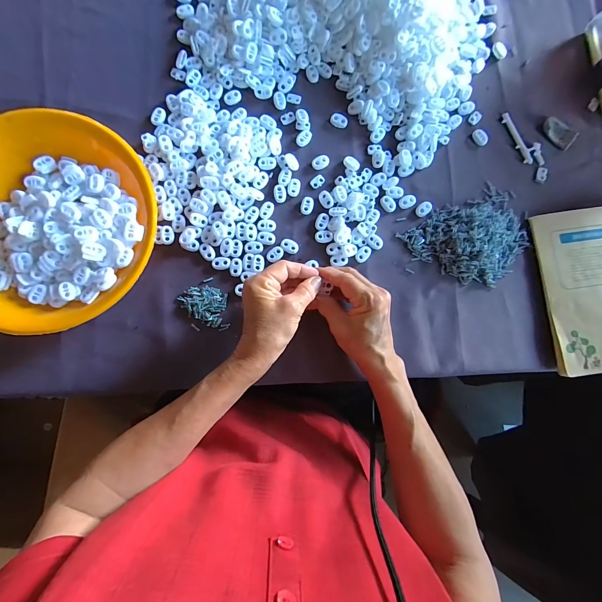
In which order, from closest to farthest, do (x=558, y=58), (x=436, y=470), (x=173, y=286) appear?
1. (x=436, y=470)
2. (x=173, y=286)
3. (x=558, y=58)

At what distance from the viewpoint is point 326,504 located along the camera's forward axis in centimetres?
28.1

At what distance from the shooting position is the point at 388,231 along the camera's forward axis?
38.7 centimetres

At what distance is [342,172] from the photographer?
0.389 m

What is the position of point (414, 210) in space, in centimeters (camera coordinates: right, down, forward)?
(14.9, -11.9, 39.3)

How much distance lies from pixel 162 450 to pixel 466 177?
47.9cm

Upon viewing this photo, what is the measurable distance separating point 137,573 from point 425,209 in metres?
0.439

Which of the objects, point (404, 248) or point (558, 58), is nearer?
point (404, 248)

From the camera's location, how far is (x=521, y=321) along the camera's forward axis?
0.394 meters

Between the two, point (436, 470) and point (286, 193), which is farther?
point (286, 193)

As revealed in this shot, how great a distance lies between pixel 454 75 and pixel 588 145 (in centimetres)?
21.8

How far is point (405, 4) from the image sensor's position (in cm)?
36.1

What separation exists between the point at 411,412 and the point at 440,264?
7.53 inches

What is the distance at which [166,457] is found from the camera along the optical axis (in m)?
0.277

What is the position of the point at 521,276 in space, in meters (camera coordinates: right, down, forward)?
(0.291, -0.033, 0.397)

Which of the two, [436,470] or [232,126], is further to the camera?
[232,126]

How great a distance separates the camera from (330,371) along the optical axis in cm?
36.9

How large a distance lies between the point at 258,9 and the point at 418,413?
51.2cm

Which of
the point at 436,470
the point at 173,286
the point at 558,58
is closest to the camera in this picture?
the point at 436,470

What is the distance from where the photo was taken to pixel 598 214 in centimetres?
40.1

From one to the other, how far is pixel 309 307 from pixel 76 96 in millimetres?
399

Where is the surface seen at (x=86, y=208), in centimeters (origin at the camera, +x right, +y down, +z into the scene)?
(-23.5, -10.2, 33.0)

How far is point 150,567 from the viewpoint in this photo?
188 mm
